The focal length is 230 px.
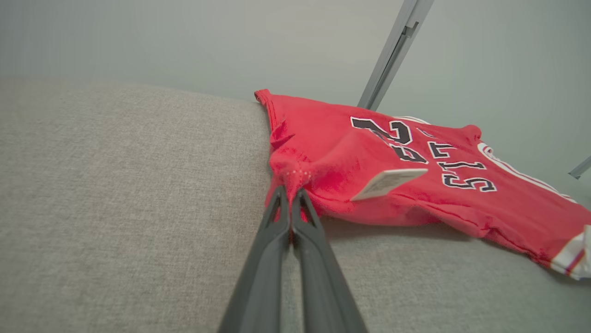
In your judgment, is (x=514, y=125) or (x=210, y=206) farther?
(x=514, y=125)

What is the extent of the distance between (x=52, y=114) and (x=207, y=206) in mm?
181

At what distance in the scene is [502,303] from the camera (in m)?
0.153

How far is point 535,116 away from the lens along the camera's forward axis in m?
0.713

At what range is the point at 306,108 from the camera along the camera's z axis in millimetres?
285

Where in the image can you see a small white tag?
(388,181)

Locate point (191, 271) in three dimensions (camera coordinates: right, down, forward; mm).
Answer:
(-56, 50, 121)

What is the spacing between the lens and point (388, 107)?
659 millimetres

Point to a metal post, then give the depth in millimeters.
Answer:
(392, 50), 551 millimeters

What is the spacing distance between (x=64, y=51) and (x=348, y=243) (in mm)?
708

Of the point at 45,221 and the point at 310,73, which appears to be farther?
the point at 310,73

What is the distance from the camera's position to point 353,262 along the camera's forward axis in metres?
0.148

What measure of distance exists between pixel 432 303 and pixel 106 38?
2.301ft

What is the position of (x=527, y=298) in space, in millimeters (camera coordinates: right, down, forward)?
(175, 91, 161)

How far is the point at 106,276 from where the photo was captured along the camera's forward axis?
0.109 m

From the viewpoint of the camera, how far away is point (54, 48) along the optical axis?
45.9 centimetres

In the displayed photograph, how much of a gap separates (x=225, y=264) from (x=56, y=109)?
22.5cm

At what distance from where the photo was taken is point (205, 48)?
50.2cm

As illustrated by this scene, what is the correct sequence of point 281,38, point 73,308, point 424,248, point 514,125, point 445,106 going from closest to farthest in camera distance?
point 73,308 < point 424,248 < point 281,38 < point 445,106 < point 514,125
